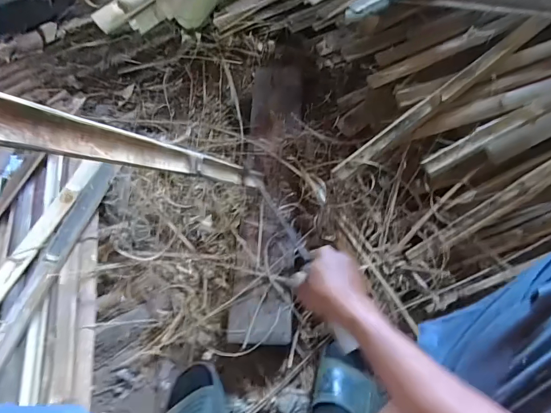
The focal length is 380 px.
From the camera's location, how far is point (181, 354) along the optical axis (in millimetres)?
747

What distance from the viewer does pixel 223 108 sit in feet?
3.215

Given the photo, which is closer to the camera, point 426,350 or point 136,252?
point 426,350

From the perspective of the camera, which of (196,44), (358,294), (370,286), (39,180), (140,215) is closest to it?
(358,294)

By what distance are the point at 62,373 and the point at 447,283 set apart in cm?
72.7

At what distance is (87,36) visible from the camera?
1.152 meters

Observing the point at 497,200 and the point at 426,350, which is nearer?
the point at 426,350

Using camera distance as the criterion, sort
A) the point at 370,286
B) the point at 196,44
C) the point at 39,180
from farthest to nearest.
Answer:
the point at 196,44, the point at 39,180, the point at 370,286

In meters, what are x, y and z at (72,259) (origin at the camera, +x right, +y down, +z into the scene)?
(-0.430, 0.111, 0.800)

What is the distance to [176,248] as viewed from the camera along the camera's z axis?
0.832 metres

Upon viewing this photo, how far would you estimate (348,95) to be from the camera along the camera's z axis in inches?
37.17

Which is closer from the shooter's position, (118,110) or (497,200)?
(497,200)

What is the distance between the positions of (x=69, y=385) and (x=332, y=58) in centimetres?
92.5

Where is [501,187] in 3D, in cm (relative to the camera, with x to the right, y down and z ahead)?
(42.1, -3.6, 71.9)

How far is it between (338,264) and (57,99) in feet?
3.115

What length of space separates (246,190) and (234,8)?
0.597 metres

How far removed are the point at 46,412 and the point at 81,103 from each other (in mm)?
805

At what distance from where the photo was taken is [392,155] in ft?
2.522

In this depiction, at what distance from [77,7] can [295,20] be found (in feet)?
2.277

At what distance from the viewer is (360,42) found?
906mm

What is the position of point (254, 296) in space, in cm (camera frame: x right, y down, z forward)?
(-4.1, 16.9, 72.2)

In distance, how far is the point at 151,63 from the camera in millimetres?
1095

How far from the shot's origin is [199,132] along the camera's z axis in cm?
95.1
